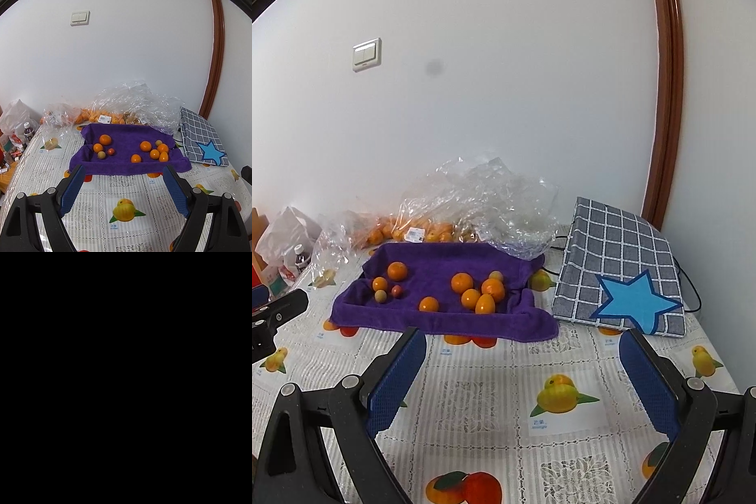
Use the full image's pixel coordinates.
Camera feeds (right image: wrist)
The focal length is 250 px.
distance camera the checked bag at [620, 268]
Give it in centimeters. about 45.2 centimeters
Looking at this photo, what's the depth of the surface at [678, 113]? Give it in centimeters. about 46.0 centimeters
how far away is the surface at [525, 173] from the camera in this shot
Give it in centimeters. about 63.7 centimeters
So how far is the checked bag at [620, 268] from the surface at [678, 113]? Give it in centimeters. about 46.0 centimeters
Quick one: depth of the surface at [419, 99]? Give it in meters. about 0.532 meters
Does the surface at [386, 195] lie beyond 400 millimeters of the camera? yes
